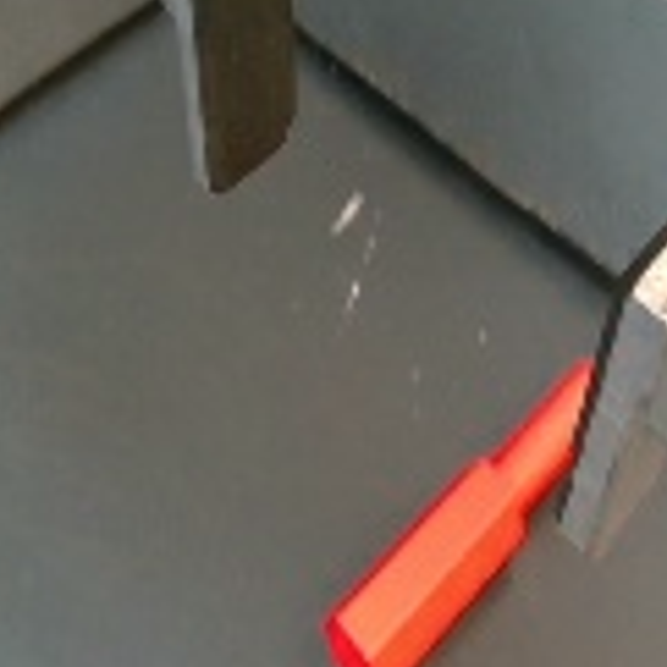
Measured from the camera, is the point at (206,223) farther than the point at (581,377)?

Yes.

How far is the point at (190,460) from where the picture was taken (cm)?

The depth is 25.7cm.

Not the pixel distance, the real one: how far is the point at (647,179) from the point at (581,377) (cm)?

Roughly 6.3cm.

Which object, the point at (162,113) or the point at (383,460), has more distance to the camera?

That would be the point at (162,113).

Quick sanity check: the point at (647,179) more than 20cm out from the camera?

Yes.

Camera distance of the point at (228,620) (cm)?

23.0cm or so.

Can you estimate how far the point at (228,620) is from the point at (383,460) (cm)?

They're about 5.9cm apart.

